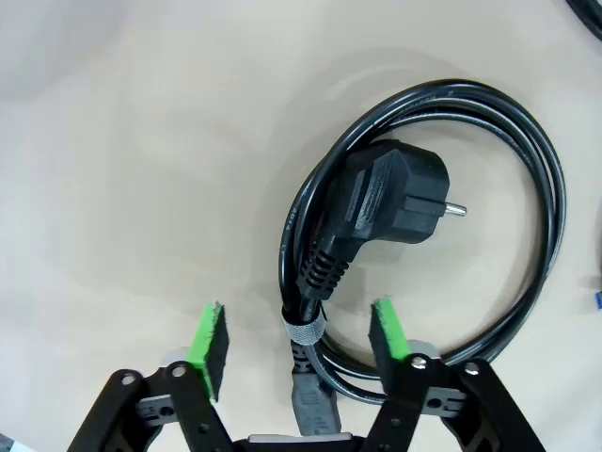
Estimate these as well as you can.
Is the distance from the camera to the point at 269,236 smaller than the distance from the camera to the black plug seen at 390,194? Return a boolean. false
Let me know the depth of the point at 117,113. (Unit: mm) 126 mm or so.
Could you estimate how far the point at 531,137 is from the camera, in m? Maybe 0.129 m.
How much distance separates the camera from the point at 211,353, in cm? It's about 11.5 cm away.
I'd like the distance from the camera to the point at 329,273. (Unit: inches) The camera is 5.0 in from the point at 329,273.
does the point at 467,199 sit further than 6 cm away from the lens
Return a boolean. true
